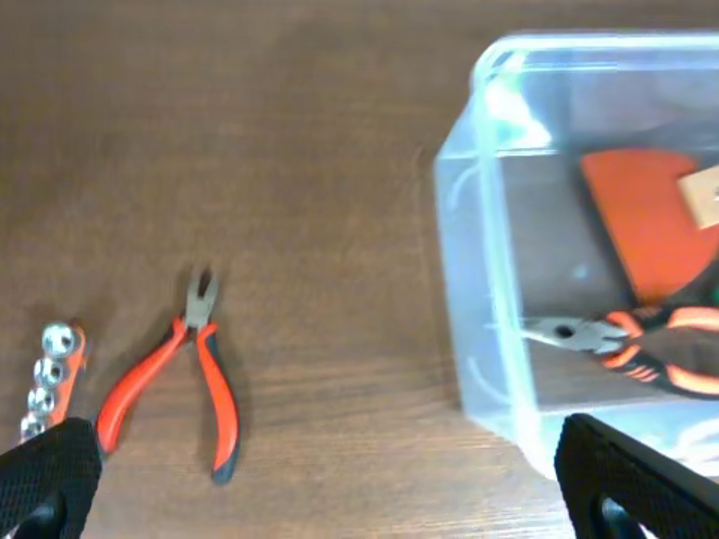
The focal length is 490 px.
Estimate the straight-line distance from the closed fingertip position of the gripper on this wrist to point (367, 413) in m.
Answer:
0.183

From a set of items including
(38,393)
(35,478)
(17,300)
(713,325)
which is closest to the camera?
(35,478)

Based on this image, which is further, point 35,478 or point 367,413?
point 367,413

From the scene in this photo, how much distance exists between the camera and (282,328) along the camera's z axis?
0.274 m

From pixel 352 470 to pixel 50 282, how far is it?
19.7 centimetres

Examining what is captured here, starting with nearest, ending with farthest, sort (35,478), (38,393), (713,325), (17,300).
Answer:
(35,478) → (38,393) → (17,300) → (713,325)

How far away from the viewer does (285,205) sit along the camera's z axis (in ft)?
0.945

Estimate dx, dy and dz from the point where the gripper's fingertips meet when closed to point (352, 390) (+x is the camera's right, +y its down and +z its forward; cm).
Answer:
(0.3, 3.4, 17.8)

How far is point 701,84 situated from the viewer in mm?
258

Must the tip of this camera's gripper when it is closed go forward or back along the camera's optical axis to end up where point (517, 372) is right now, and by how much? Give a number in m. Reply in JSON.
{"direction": "forward", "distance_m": 0.092}

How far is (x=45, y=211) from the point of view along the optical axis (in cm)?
26.6

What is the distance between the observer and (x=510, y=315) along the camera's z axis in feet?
0.627

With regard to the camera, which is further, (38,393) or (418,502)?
(418,502)

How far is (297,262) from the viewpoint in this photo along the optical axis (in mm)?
282

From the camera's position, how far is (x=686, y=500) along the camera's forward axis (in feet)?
0.214

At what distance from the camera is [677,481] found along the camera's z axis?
0.069 m

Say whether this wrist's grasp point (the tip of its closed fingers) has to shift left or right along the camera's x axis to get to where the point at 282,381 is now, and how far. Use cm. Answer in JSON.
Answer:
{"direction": "left", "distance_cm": 3.6}

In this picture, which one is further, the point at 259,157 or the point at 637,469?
the point at 259,157

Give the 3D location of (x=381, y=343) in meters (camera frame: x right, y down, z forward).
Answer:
(0.012, 0.043, 0.281)

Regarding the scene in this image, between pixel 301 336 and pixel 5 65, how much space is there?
243mm

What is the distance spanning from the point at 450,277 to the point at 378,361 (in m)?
0.066

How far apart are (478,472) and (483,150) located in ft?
0.584

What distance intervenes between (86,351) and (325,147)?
0.591 ft

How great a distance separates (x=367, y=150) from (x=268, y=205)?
0.071 m

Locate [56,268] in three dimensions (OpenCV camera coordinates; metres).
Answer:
(-0.170, 0.000, 0.261)

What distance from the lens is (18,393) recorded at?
24.6cm

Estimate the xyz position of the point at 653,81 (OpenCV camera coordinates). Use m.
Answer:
(0.146, -0.093, 0.249)
